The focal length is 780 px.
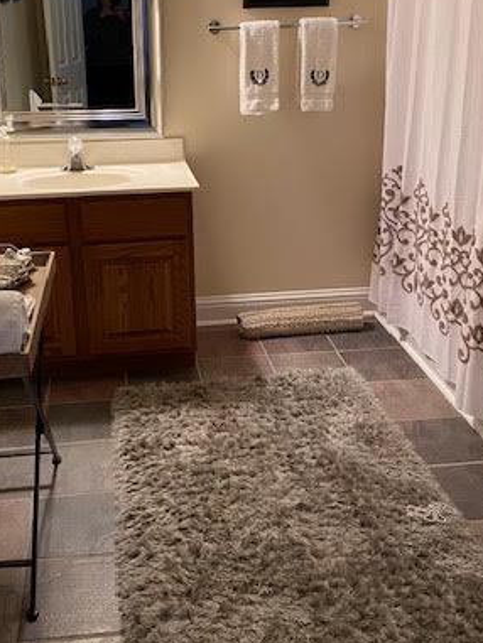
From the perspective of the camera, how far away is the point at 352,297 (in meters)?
3.83

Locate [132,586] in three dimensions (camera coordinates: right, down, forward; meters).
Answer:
(-0.29, 0.69, 2.10)

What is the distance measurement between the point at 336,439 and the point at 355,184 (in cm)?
136

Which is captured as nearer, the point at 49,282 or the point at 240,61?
the point at 49,282

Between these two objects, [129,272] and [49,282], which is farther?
[129,272]

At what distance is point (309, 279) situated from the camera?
377 centimetres

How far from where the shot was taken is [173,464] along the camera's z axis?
2.59 metres

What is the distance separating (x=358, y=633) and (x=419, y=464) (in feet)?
2.64

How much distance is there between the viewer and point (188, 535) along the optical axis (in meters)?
2.25

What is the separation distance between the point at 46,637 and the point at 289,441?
107 cm

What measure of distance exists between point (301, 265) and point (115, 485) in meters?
1.60

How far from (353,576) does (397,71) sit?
6.52ft

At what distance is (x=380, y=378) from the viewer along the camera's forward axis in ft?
10.6

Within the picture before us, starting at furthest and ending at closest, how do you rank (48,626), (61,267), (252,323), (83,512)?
(252,323) → (61,267) → (83,512) → (48,626)

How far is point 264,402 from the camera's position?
9.90ft

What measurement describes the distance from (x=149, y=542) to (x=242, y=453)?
0.54m

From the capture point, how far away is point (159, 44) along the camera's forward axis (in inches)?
126

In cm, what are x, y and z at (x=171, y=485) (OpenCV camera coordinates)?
(-22, 51, 249)

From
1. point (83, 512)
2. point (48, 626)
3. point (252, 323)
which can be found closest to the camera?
point (48, 626)

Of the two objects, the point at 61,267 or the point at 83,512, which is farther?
the point at 61,267

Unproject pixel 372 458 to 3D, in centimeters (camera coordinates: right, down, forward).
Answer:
(43, 44, 265)

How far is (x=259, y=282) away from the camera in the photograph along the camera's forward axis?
373cm

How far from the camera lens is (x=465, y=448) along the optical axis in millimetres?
2768
